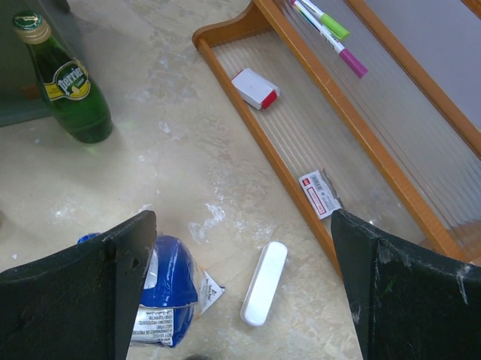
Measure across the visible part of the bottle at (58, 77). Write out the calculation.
True span ≈ 5.4 cm
Edges: (40, 89), (81, 63)
Apparent span = √((81 - 40)² + (89 - 63)²) = 49 px
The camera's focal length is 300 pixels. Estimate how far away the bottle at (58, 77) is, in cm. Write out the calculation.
Distance = focal length · true span / apparent span = 300 · 5.4 / 49 = 33.1 cm
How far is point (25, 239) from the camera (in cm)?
37.5
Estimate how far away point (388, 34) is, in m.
0.381
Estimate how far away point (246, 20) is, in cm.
52.5
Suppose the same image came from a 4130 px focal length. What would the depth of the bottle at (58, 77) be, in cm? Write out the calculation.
Distance = focal length · true span / apparent span = 4130 · 5.4 / 49 = 455.1 cm
